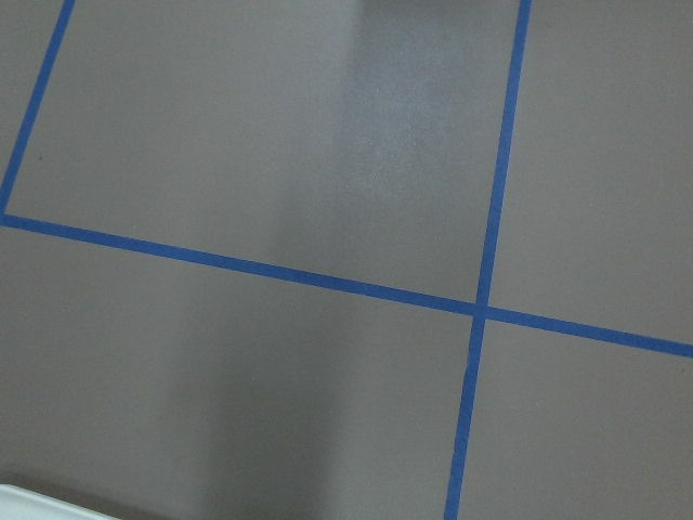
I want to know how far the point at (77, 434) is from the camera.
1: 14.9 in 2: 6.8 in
1
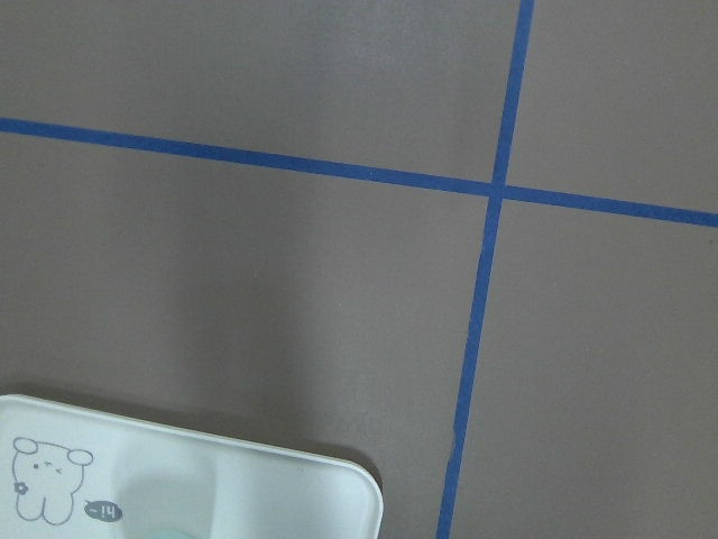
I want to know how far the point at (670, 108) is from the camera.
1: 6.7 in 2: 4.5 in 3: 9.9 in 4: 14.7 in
4
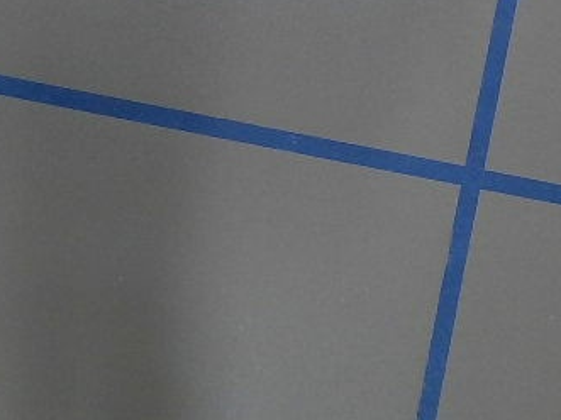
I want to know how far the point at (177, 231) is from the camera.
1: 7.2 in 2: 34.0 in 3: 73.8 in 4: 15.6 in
4
